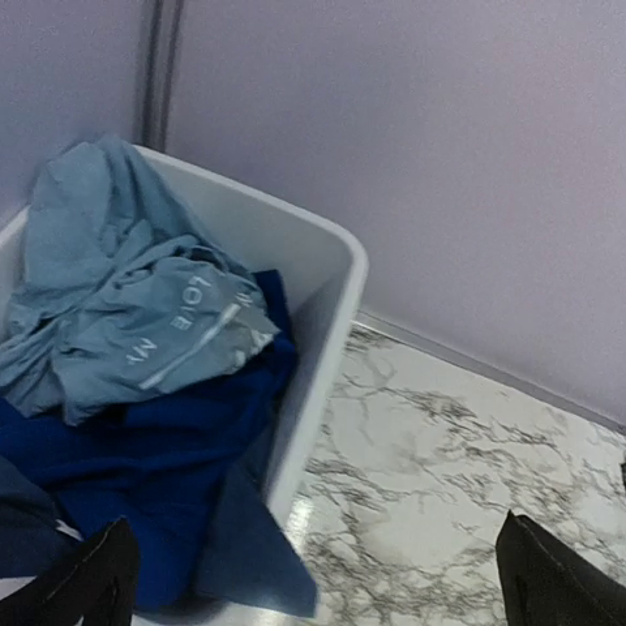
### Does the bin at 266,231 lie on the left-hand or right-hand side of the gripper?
left

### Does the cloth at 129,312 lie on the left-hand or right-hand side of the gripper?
left

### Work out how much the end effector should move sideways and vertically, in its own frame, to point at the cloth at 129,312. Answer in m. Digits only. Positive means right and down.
[-0.14, 0.03]

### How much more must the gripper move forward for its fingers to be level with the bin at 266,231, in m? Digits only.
0.33

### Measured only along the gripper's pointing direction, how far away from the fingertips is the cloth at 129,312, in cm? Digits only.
22

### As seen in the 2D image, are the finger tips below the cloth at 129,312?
yes

